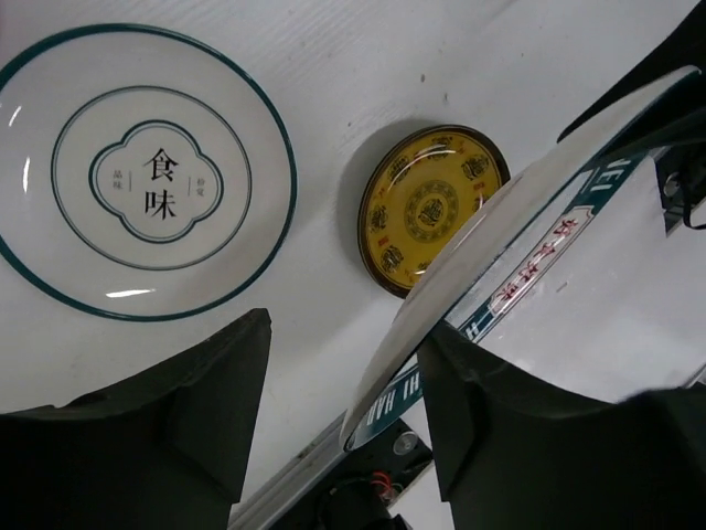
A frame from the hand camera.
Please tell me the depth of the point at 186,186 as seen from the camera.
about 28.2 cm
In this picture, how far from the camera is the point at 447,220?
about 37.9 cm
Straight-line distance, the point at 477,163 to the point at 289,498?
about 36.2 cm
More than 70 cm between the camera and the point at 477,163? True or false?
false
